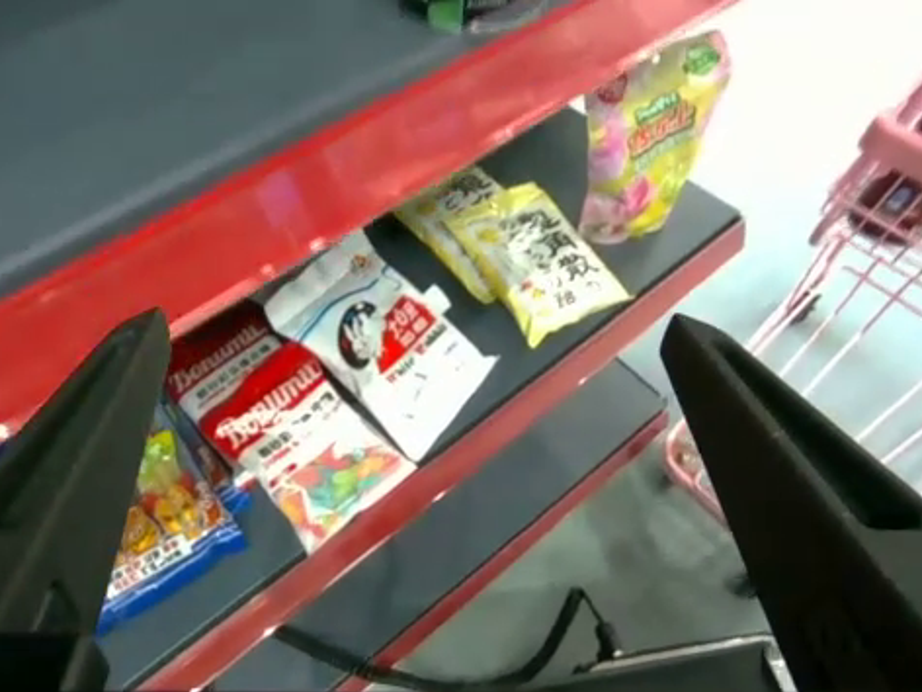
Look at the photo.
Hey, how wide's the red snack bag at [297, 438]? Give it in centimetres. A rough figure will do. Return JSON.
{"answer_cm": 11}

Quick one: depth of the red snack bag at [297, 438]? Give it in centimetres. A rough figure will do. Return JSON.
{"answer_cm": 59}

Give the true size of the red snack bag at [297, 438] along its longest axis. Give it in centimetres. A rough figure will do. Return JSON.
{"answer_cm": 17}

